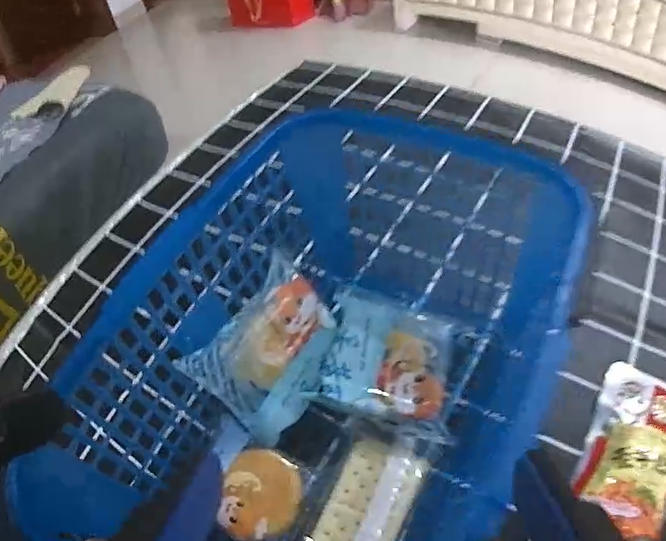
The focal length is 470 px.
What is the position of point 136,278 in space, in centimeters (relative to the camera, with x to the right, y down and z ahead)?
(-8.9, 0.2, 20.0)

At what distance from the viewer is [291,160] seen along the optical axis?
0.264 meters

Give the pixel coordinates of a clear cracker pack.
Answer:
(366, 515)

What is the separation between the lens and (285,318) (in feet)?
0.804

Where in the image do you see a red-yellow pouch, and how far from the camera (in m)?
(645, 454), 0.209 m

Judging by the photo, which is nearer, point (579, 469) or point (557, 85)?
point (579, 469)

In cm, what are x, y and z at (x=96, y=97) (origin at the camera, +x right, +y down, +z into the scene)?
(-40.8, -30.8, 69.7)

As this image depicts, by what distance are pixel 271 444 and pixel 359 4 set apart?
2011mm

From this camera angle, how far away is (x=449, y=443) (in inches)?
9.55

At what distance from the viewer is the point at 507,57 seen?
55.48 inches

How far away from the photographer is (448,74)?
136.2 cm

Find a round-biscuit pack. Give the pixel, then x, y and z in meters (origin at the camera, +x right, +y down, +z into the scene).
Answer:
(262, 492), at (-0.039, 0.117, 0.228)

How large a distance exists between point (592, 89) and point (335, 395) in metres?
1.443

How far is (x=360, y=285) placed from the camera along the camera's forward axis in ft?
1.098

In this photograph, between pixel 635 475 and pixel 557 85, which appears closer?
pixel 635 475

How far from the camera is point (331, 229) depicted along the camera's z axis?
308mm

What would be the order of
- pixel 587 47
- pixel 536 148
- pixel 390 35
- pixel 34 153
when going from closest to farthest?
pixel 536 148 < pixel 34 153 < pixel 587 47 < pixel 390 35

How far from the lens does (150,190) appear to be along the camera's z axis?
456mm

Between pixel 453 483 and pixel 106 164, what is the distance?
2.156 ft

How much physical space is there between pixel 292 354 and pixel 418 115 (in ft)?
1.048

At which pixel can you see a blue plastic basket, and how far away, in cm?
(441, 138), 23.0 cm
